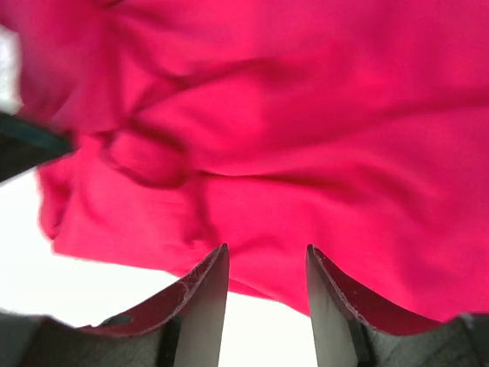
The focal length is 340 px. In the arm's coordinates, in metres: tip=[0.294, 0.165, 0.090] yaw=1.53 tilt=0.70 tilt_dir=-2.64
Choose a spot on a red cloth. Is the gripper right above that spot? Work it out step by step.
Red cloth: pixel (374, 130)
Spot straight below the gripper: (312, 214)
Offset right in the picture ≈ 0.034 m
Offset up in the picture ≈ 0.051 m
Picture right, in the arm's axes = (cos(yaw), sin(yaw)) = (cos(1.53), sin(1.53)) = (0.041, 0.999)
Picture up, in the arm's axes = (-sin(yaw), cos(yaw)) = (-0.999, 0.041)
Move = offset right × picture right + offset up × picture up = 0.034 × (0.041, 0.999) + 0.051 × (-0.999, 0.041) = (-0.050, 0.036) m
New position = tip + move = (0.294, 0.165) + (-0.050, 0.036) = (0.244, 0.201) m
Distance to move = √((-0.050)² + 0.036²) = 0.062 m
Lined up (within 0.02 m)? 0.062 ≥ 0.02, so no
